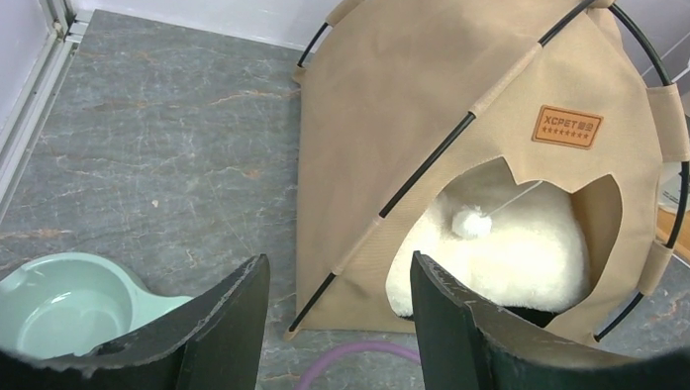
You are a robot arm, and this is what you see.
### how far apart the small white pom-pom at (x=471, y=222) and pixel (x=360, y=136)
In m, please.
Estimated: 0.151 meters.

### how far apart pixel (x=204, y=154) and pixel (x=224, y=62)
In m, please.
Estimated: 0.180 meters.

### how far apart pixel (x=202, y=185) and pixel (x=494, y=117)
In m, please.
Estimated: 0.367 meters.

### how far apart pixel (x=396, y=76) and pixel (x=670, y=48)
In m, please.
Estimated: 0.614 meters.

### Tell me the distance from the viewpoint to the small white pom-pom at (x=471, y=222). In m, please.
Roughly 0.460 meters from the viewpoint.

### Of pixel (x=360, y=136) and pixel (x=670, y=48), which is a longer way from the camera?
I think pixel (x=670, y=48).

